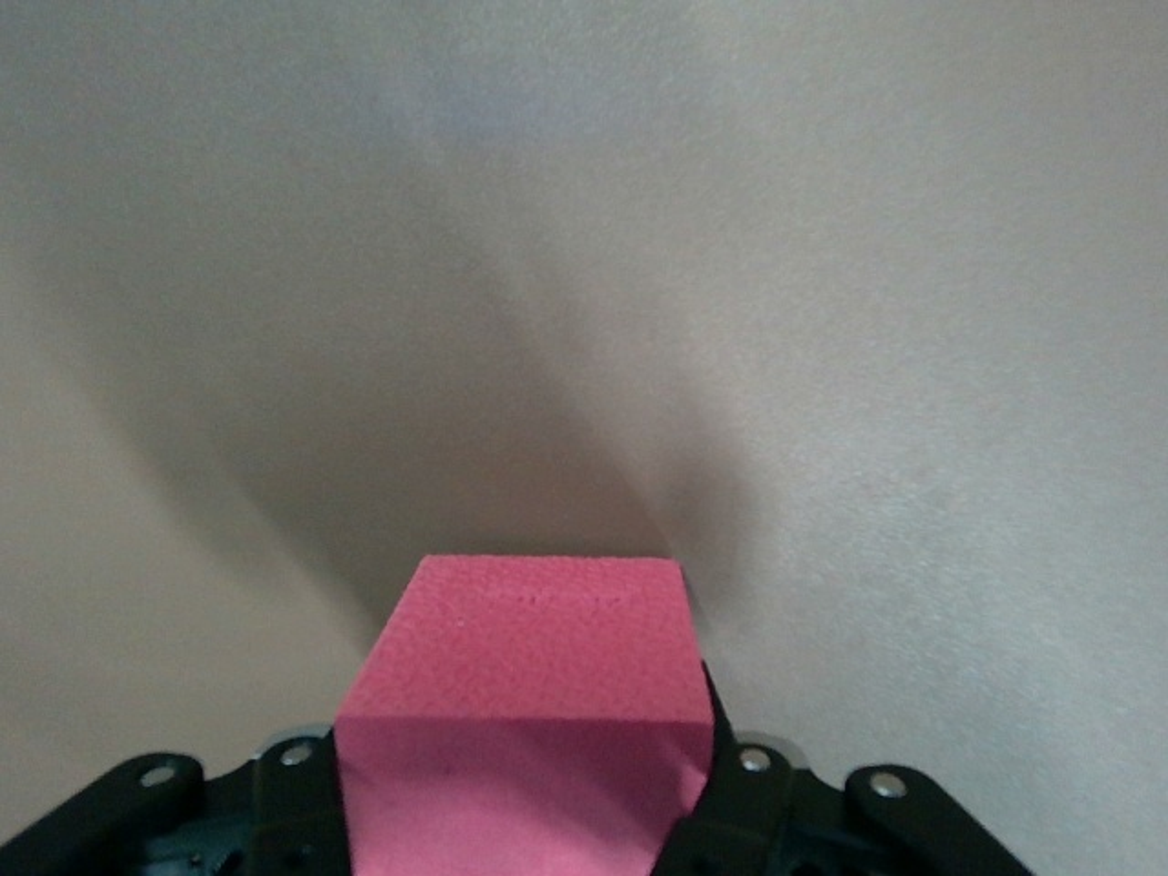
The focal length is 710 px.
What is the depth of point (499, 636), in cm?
12.4
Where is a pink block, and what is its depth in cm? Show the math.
Position in the image: (524, 721)
Edge pixels: (338, 716), (710, 716)
Span in pixels = 710 - 338 = 372 px
Actual span ≈ 5.7 cm
Distance = focal length · actual span / span in pixels = 710 · 5.7 / 372 = 10.9 cm
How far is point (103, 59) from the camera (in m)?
0.155
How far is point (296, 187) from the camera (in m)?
0.156
